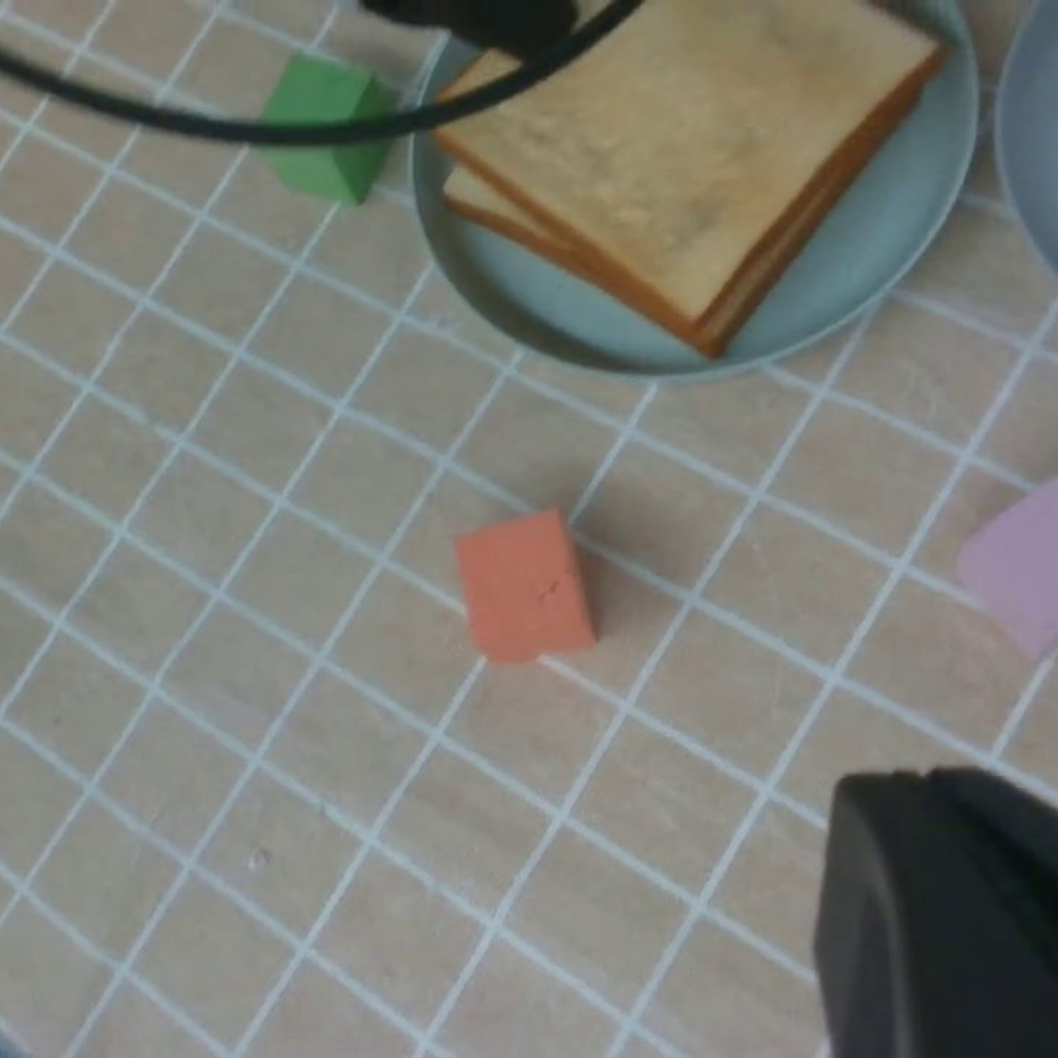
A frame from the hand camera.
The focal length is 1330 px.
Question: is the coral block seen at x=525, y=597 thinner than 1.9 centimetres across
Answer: no

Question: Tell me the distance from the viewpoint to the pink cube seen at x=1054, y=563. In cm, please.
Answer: 36

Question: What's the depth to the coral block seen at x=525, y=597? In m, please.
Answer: 0.40

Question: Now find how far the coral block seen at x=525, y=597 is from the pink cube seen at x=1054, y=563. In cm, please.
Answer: 15

